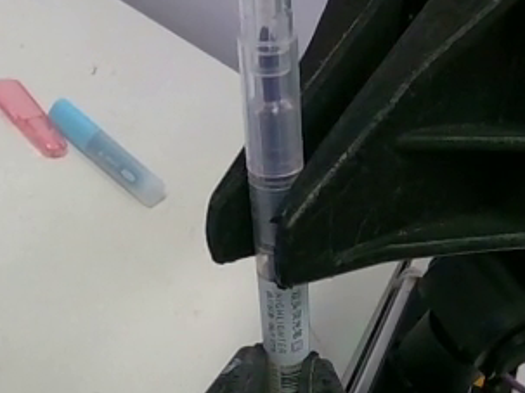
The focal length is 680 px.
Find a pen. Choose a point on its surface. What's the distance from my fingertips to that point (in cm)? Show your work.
Where the fingertips would meet: at (284, 371), depth ≈ 14.9 cm
Pen: at (78, 128), depth ≈ 54.5 cm
Ahead = object depth - fingertip depth = 54.5 - 14.9 = 39.6 cm
Right of the fingertips ≈ -18.1 cm
Down from the fingertips ≈ -15.1 cm
Distance = √(ahead² + right² + down²) = √(39.6² + (-18.1)² + (-15.1)²) = 46.1 cm
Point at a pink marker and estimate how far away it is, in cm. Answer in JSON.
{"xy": [9, 94], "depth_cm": 54.7}
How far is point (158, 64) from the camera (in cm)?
66.4
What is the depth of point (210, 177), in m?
0.59
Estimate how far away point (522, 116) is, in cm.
15.0
